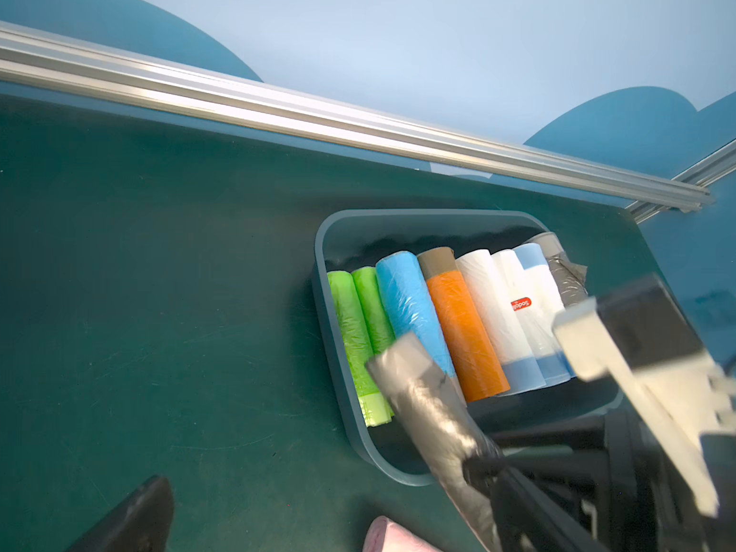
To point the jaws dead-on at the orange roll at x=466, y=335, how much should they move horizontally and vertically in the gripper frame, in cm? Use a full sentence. The sideways and vertical offset from the gripper's axis to the orange roll at x=466, y=335 is 12.9 centimetres right and 7.6 centimetres down.
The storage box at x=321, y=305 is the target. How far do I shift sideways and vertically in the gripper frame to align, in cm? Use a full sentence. Aligning the claw with the storage box at x=321, y=305 in the gripper's own frame takes 0.7 centimetres left and 5.4 centimetres down.
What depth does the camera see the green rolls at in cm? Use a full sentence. The distance between the camera and the green rolls comes out to 31.2 centimetres.
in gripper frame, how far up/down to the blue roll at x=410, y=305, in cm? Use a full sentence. For the arm to point straight at the blue roll at x=410, y=305, its up/down shift in the gripper's frame is 5.3 centimetres down.
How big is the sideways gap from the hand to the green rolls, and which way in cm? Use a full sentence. The TCP must translate sideways to align with the green rolls, by 2.6 centimetres right.
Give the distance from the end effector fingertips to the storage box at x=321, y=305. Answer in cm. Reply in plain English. Straight-line range from the fingertips to the storage box: 21.0 centimetres.
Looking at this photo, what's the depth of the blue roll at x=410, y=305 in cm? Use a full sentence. The blue roll at x=410, y=305 appears at a camera distance of 29.7 centimetres.
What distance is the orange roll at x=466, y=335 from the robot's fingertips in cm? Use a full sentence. Measured at the fingertips, my distance to the orange roll at x=466, y=335 is 24.0 centimetres.
